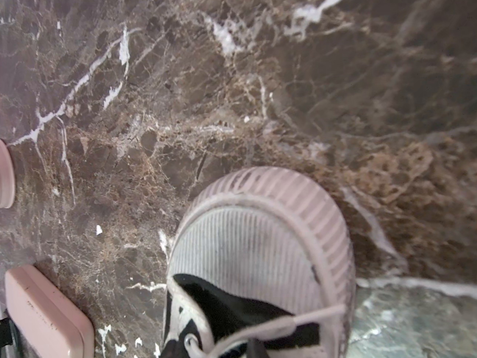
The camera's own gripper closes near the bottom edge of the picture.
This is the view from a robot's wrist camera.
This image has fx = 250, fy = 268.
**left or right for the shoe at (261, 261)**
right

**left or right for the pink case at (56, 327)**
left

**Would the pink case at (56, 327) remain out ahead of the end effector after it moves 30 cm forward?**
no

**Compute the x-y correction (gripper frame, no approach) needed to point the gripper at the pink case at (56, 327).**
left: 15.8 cm, then down: 12.2 cm

